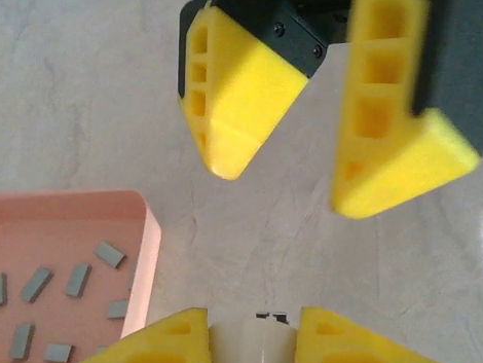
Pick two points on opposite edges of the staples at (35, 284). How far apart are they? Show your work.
Actual size ≈ 2.8 cm
Edges: (25, 299), (47, 269)
Apparent size = sqrt((47 - 25)^2 + (299 - 269)^2) = 37 px
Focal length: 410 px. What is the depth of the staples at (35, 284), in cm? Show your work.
Distance from the camera = focal length * actual size / apparent size = 410 * 2.8 / 37 = 31.0 cm
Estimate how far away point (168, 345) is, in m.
0.072
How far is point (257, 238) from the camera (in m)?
0.313
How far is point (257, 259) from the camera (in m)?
0.304
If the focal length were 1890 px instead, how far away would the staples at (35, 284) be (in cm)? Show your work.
Distance from the camera = focal length * actual size / apparent size = 1890 * 2.8 / 37 = 143.0 cm
